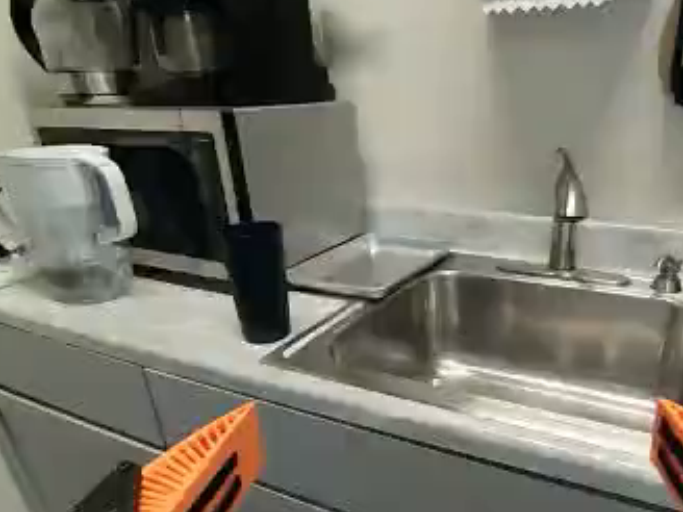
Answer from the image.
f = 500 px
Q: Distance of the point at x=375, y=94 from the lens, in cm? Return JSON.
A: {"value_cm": 111.3}
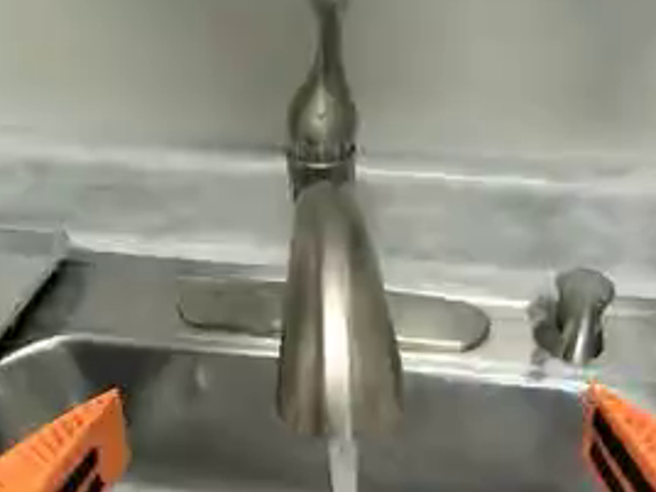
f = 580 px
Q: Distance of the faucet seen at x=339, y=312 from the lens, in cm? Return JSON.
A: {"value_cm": 22.0}
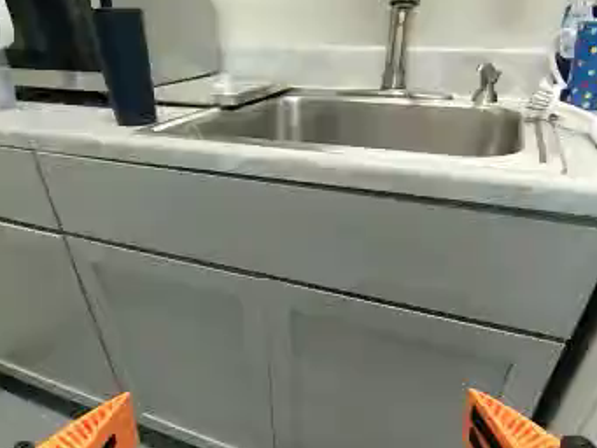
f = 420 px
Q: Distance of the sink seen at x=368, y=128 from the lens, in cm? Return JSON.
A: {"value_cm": 95.3}
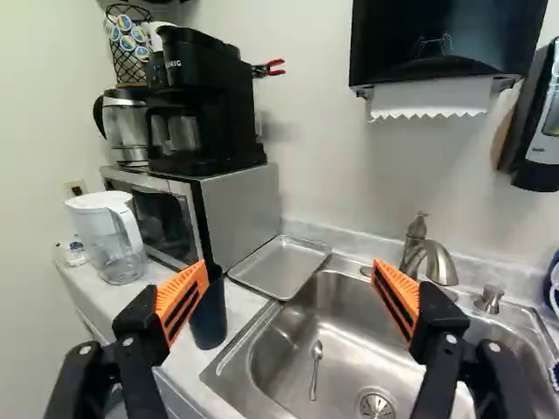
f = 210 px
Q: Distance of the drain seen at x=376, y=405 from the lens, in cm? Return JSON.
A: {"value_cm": 50.1}
